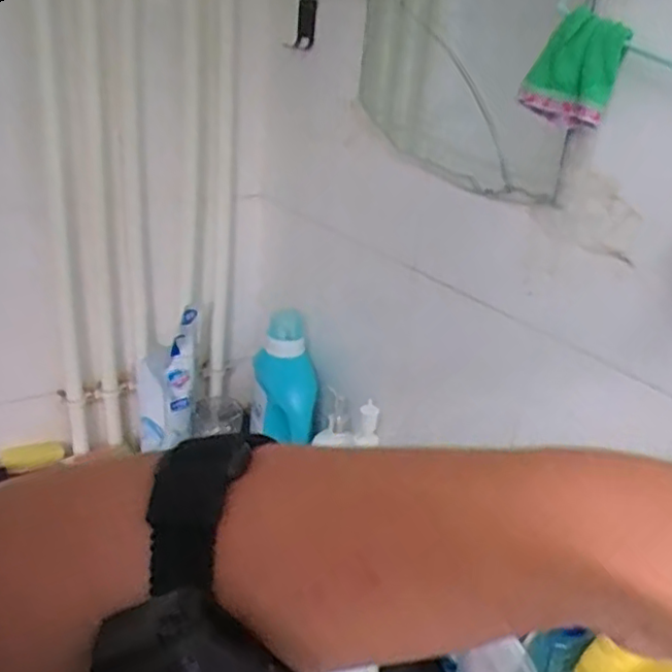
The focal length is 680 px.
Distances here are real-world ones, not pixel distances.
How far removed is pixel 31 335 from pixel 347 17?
72.6cm

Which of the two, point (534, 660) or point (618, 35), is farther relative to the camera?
point (534, 660)

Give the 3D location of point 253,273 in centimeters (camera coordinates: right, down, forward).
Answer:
(-12.8, -9.6, 105.5)

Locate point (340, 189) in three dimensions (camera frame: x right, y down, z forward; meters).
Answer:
(0.007, -0.213, 0.989)

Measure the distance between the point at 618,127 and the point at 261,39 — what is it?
589 millimetres

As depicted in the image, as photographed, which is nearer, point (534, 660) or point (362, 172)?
point (534, 660)

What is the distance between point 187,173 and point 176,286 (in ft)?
0.567

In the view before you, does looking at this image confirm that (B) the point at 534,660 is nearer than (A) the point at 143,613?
No

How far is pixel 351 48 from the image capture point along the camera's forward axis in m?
0.805

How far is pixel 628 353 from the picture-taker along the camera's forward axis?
57.0 centimetres

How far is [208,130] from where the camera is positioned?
0.960 m

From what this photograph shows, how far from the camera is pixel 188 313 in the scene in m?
1.046

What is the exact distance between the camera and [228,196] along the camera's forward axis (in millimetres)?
1048

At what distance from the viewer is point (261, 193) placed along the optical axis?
111.2 centimetres

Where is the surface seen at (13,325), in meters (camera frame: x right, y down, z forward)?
(-0.520, -0.018, 1.104)

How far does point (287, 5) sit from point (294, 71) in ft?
0.301

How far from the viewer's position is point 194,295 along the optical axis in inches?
42.15

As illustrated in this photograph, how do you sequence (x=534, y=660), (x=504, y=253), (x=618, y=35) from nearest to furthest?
(x=618, y=35), (x=534, y=660), (x=504, y=253)

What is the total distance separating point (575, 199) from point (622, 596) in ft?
1.710

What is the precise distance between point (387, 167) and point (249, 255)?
243 millimetres

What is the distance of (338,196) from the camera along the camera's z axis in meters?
1.003

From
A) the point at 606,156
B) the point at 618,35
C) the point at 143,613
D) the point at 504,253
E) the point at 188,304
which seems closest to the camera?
the point at 143,613

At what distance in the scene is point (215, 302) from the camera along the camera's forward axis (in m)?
1.092
